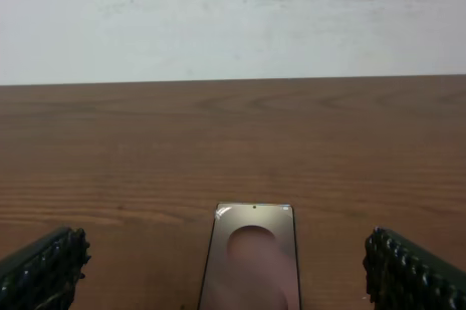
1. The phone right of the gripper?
yes
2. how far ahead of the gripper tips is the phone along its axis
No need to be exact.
Approx. 12cm.
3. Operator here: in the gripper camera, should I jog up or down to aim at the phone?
Down, as the camera sees it.
